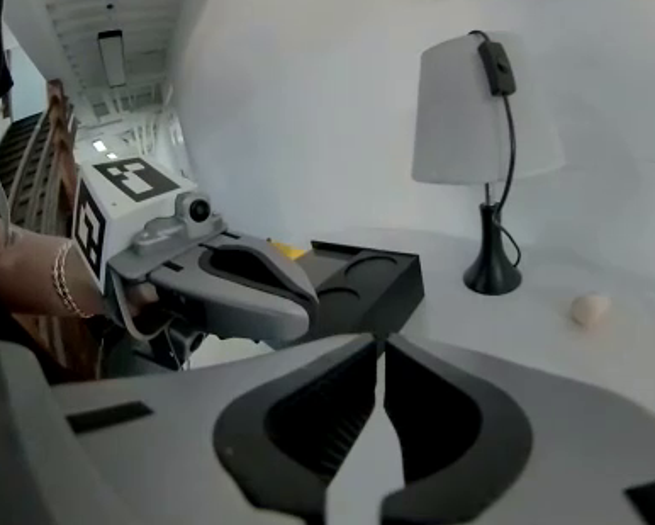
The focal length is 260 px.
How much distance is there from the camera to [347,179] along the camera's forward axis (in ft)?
2.48

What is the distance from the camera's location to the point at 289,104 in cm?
81.8

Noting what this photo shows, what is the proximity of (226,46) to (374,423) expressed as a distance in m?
1.60

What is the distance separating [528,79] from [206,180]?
2.56m

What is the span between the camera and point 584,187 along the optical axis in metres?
0.28

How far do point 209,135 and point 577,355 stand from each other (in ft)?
7.09

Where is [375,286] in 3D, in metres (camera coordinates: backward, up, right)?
(-0.338, -0.032, 0.063)

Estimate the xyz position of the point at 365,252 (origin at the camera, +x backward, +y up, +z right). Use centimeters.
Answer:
(-43.5, 1.6, 6.4)

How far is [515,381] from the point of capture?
60 mm

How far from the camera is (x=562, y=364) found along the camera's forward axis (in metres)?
0.21

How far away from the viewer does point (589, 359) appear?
0.20 meters

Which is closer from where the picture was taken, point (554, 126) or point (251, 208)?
point (554, 126)

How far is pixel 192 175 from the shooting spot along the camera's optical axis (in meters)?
2.77

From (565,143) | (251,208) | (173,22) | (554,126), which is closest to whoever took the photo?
(554,126)

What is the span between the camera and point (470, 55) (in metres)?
0.18

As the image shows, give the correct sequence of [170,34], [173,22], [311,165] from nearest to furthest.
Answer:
[311,165] < [173,22] < [170,34]

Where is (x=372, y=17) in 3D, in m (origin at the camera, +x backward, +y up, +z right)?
(-0.422, 0.561, 0.078)

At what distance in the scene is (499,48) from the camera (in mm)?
159

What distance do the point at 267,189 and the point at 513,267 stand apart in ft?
3.74

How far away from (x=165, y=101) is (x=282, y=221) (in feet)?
11.23

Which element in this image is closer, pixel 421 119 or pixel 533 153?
pixel 533 153

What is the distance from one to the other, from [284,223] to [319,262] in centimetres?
81.8

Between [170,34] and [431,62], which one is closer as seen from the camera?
[431,62]
